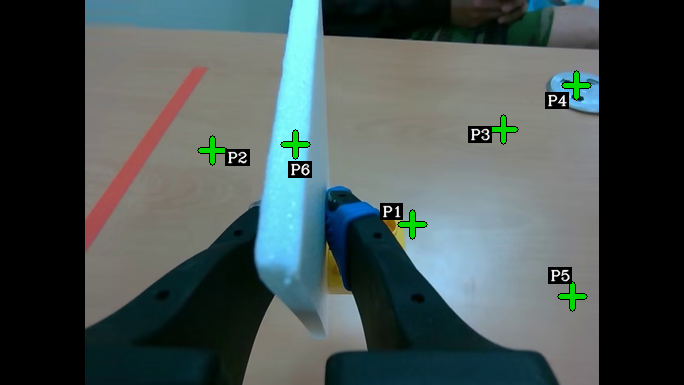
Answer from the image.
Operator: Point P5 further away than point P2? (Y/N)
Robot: N
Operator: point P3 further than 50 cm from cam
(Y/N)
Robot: N
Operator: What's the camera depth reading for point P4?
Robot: 37.3 cm
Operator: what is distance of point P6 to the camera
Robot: 6.4 cm
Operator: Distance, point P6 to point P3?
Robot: 33.6 cm
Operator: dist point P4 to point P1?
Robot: 28.7 cm
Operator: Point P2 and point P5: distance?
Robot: 34.3 cm
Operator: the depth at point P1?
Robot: 27.3 cm
